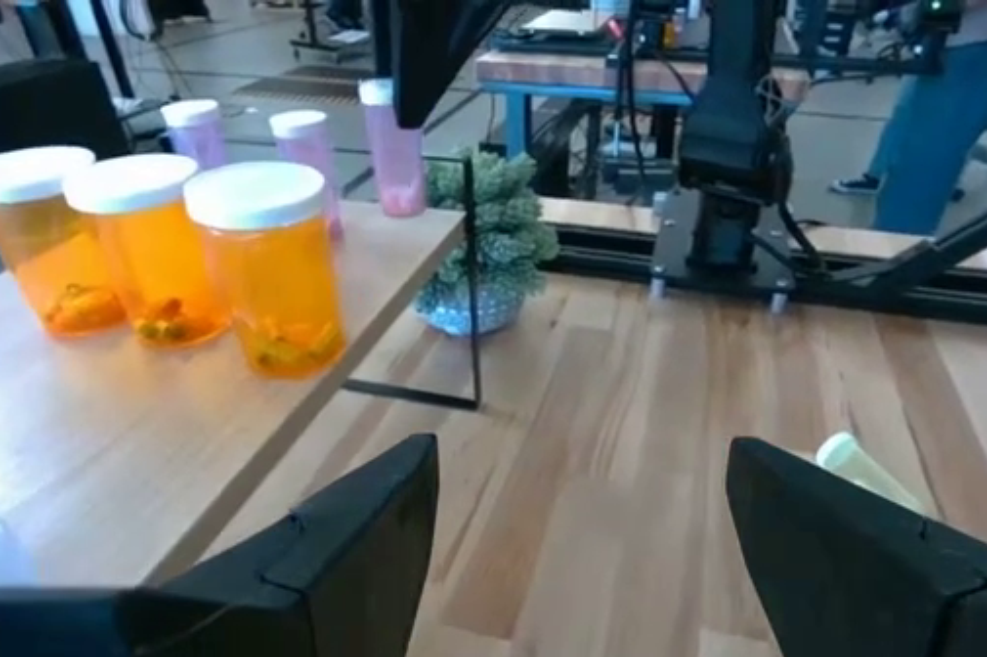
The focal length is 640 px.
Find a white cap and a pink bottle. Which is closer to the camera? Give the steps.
White cap: pixel (14, 176), depth: about 23.6 cm
Pink bottle: pixel (391, 139), depth: about 29.5 cm
Compare the depths: 23.6 < 29.5
Closer: white cap
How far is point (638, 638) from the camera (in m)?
0.310
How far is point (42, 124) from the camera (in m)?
2.656
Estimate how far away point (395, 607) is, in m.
0.082
